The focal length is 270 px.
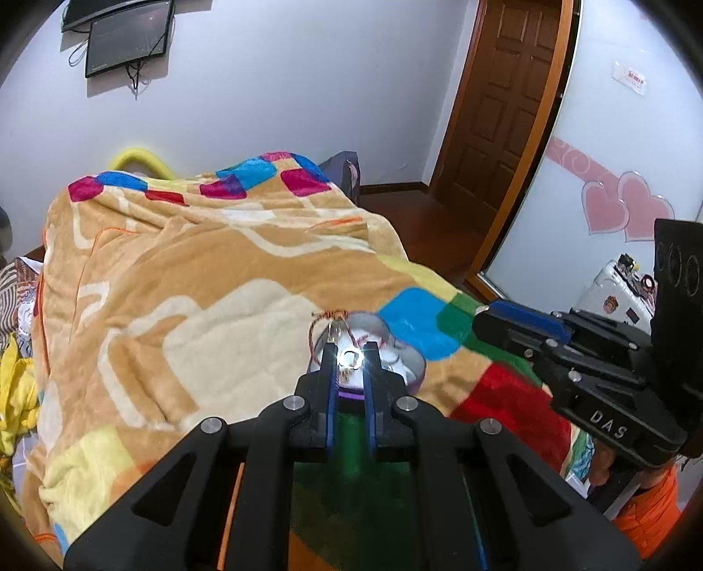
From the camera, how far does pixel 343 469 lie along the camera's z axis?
0.170 metres

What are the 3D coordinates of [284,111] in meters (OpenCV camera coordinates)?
(-0.348, -0.889, 1.168)

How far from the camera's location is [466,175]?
175.2 cm

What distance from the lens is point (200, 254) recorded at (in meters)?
0.291

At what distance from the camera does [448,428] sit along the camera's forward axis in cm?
6.6

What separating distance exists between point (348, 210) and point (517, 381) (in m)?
0.503

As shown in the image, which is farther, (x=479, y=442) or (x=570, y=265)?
(x=570, y=265)

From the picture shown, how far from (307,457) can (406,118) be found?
6.503ft

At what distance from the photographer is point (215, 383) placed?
209 mm

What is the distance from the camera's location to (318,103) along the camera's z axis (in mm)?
1229

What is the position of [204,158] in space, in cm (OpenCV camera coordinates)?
(-73.1, -61.9, 109.3)

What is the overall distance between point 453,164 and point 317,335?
1.982 metres

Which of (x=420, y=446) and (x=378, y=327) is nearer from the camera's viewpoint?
(x=420, y=446)

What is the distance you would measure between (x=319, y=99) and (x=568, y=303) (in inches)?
62.05

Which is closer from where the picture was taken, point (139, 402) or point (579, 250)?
point (139, 402)

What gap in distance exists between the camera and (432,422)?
7.0 cm

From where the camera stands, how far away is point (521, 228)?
99.6cm

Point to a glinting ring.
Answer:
[350, 357]
